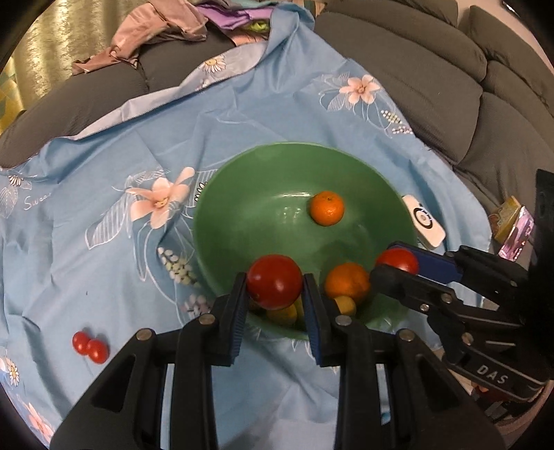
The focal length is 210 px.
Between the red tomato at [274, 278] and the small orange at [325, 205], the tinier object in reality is the red tomato.
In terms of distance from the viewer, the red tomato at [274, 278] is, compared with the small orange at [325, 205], closer.
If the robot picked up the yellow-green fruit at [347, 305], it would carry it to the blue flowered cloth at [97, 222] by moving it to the left in the frame.
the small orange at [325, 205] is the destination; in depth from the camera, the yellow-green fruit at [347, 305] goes farther
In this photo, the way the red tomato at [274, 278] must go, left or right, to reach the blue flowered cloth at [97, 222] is left.
